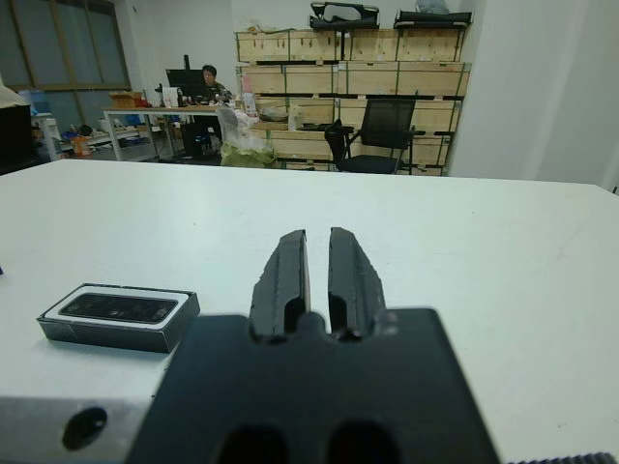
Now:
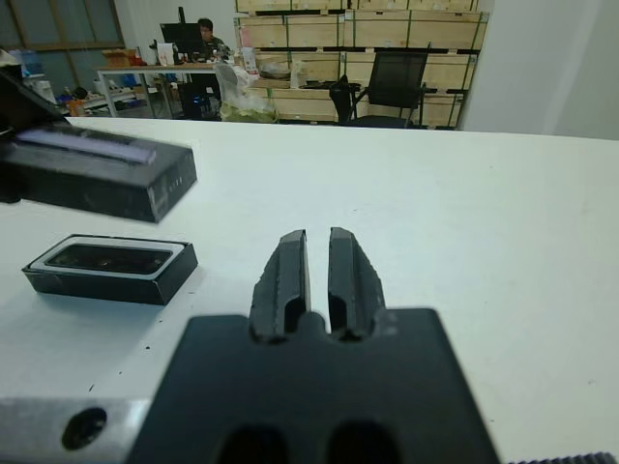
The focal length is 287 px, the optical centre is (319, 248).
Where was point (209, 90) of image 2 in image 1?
[210, 129]
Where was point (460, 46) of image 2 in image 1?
[446, 93]
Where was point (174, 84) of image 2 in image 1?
[177, 124]
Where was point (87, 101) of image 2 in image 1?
[91, 137]
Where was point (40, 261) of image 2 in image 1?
[54, 310]
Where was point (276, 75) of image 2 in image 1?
[274, 118]
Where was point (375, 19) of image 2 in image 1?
[366, 70]
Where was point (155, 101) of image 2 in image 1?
[157, 138]
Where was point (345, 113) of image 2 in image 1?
[339, 153]
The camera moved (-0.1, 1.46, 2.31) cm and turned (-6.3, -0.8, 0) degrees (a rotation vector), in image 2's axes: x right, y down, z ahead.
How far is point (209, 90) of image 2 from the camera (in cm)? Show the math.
Same point in image 1: (210, 129)
Lens distortion: small
Without the rotation = (210, 129) rotated by (6.3, 0.8, 0) degrees = (209, 91)
Shift in y = 91 − 90 = 1 px, too small to triangulate
Estimated depth ≈ 336.5 cm
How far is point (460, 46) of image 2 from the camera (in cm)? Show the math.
Same point in image 1: (446, 93)
Lens distortion: small
Without the rotation = (446, 93) rotated by (6.3, 0.8, 0) degrees = (460, 48)
Shift in y = 48 − 46 = 2 px, too small to triangulate
Estimated depth ≈ 228.0 cm
